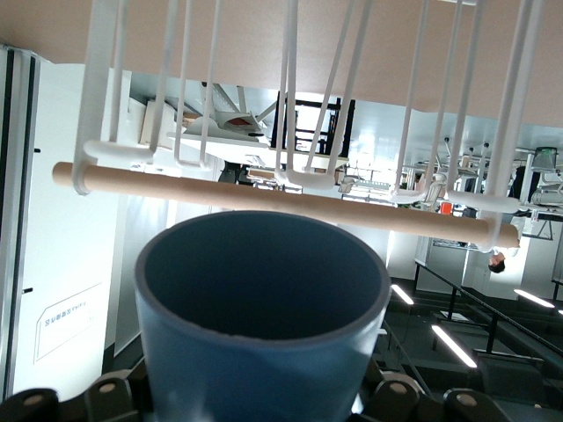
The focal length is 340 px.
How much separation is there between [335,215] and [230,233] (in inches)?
2.77

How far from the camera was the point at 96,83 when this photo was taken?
174 millimetres

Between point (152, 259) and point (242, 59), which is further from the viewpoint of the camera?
point (242, 59)

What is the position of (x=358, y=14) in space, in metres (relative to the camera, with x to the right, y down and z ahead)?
(0.063, -0.171, 0.289)

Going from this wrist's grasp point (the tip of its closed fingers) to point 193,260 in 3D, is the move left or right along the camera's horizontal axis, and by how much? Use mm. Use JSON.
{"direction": "left", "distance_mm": 21}

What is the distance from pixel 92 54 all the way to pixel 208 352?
169 mm

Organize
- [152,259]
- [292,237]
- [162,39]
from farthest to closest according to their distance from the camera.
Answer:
[162,39], [292,237], [152,259]

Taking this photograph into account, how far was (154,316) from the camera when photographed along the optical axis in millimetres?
76

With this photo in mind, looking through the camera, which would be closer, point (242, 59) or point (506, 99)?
point (506, 99)

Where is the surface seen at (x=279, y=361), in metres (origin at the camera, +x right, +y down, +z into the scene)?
(-0.001, 0.031, 0.071)

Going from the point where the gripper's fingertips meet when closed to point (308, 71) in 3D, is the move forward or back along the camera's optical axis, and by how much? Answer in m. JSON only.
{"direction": "forward", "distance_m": 0.288}

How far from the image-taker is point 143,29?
0.379 m

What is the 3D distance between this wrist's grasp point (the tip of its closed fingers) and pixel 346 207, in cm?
8.0

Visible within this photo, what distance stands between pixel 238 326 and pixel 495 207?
4.39 inches

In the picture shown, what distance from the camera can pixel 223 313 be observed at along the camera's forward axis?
0.136 metres

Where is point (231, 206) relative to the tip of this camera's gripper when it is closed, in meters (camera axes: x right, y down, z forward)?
(-0.018, -0.067, 0.018)

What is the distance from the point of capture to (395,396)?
0.103 meters

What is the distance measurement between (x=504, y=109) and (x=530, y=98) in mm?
389

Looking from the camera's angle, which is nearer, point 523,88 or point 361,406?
point 361,406

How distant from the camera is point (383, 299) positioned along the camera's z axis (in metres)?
0.089

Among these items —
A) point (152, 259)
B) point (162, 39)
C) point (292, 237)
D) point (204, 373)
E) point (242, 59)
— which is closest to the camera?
point (204, 373)

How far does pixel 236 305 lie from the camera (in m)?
0.137

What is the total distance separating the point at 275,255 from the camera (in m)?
0.130

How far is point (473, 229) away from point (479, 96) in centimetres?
35.8

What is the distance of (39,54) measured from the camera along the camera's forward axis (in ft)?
1.723

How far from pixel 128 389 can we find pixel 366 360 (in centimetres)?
7.5

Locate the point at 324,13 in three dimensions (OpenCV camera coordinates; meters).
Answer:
(0.035, -0.177, 0.298)
